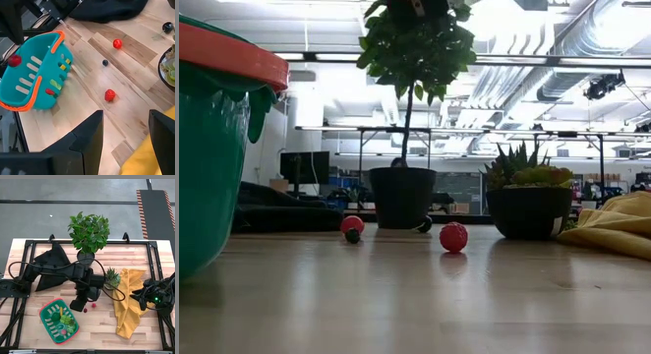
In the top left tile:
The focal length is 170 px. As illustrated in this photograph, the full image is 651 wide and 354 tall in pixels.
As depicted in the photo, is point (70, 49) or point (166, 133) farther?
point (70, 49)

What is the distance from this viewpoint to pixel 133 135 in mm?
323

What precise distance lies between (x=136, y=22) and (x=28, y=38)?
49.4 centimetres

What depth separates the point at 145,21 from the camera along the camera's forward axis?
1.442 ft

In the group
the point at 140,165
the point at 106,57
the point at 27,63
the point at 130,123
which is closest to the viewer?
the point at 140,165

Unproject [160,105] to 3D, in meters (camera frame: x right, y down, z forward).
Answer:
(0.142, 0.036, 0.317)

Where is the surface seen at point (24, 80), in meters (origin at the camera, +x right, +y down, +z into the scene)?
(-0.191, -0.023, 0.556)

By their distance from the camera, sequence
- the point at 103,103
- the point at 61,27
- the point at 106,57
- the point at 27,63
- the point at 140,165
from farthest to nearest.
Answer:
the point at 61,27, the point at 27,63, the point at 106,57, the point at 103,103, the point at 140,165

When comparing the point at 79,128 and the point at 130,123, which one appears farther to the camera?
the point at 130,123

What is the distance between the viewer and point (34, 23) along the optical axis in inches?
32.81

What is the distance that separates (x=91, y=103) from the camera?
41.9 cm

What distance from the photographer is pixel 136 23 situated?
0.454 m

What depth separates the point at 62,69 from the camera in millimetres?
497

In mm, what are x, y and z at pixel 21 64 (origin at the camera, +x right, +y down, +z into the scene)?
(-199, -69, 555)

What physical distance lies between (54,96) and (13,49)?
45.9 centimetres

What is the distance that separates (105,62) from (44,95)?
0.576 ft

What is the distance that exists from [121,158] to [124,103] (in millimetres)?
113

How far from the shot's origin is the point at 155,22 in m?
0.418

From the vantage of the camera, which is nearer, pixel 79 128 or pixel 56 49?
pixel 79 128

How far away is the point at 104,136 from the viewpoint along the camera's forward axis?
359mm

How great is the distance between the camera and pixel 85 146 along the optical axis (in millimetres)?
63

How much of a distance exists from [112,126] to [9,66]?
358mm
